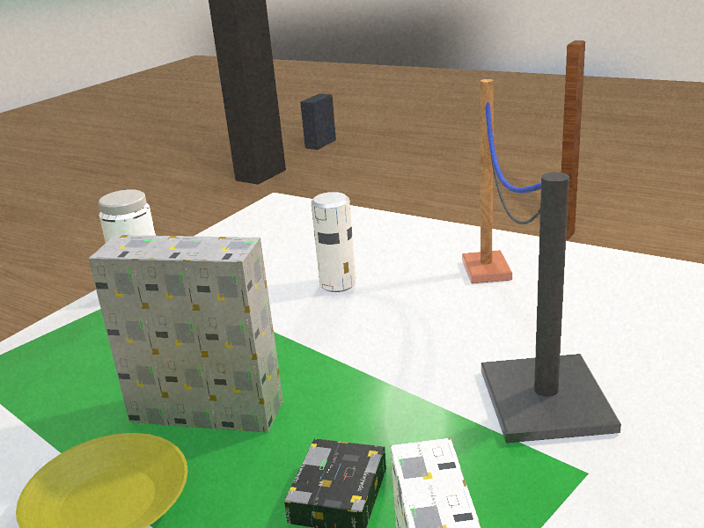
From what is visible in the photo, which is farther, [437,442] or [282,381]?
[282,381]

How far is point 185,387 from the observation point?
2.646ft

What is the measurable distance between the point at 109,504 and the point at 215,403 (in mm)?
143

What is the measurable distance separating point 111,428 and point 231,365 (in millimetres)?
170

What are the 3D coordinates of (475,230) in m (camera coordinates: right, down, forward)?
(0.200, -0.055, 1.243)

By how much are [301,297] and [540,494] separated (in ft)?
1.575

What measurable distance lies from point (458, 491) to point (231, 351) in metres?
0.291

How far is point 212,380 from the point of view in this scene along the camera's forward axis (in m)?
0.795

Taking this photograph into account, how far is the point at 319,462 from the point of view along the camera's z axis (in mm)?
720

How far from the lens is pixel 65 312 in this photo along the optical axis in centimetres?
109.2

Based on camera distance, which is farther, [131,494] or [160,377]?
[160,377]

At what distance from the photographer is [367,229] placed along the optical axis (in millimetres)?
1279

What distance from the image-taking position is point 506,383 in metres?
0.834

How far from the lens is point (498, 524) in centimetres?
67.2

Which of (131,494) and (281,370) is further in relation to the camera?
(281,370)

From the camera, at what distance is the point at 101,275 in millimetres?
763

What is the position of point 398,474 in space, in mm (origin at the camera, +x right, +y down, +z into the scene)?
(36, 165, 602)
